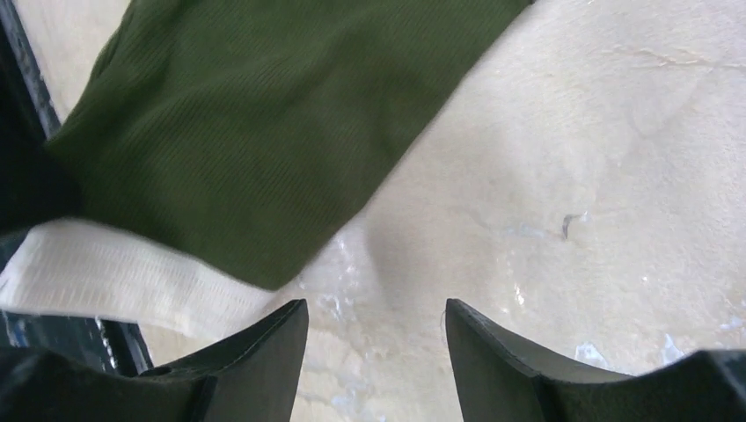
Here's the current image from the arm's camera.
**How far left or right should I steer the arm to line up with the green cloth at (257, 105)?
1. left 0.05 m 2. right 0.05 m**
1

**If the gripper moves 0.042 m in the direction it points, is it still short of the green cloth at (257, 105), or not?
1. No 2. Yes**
2

